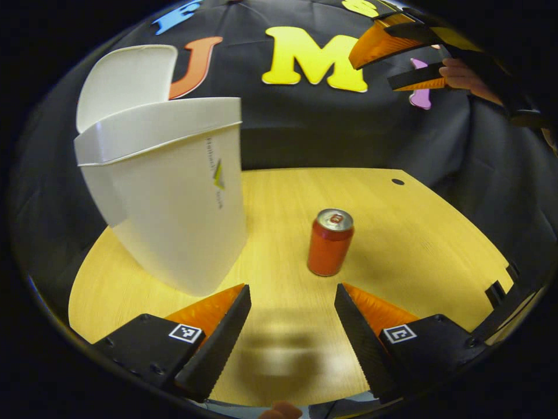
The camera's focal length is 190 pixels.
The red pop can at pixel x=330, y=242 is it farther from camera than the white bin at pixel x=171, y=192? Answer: yes
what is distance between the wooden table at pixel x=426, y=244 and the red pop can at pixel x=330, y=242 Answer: 29.0 centimetres or so.
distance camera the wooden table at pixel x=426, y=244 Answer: Depth: 32.2 centimetres.
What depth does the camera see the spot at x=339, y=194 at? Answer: Its depth is about 50.4 centimetres.
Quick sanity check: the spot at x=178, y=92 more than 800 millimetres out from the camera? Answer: no
